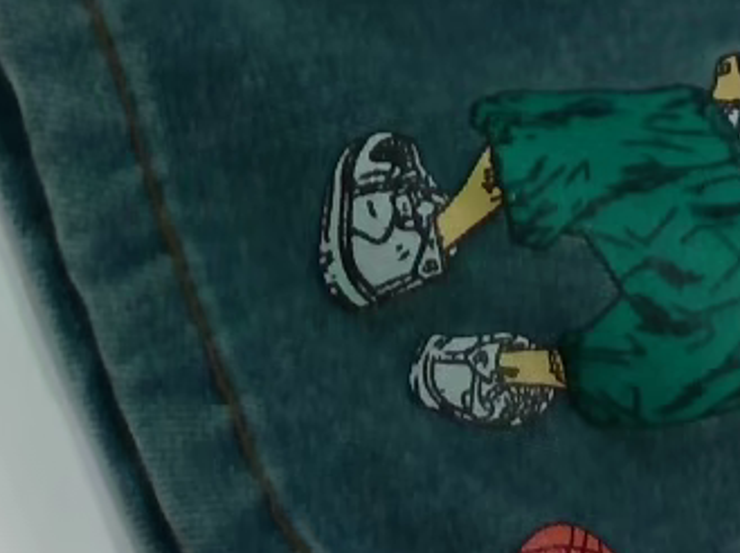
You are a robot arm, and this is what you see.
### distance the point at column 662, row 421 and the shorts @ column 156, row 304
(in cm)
8.7cm

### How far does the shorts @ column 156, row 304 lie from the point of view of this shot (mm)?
189mm

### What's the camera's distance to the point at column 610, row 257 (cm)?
22.6cm

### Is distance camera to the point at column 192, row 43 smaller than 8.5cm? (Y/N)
N

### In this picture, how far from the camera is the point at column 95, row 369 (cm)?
18.6cm

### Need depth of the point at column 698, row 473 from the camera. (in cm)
22.8cm

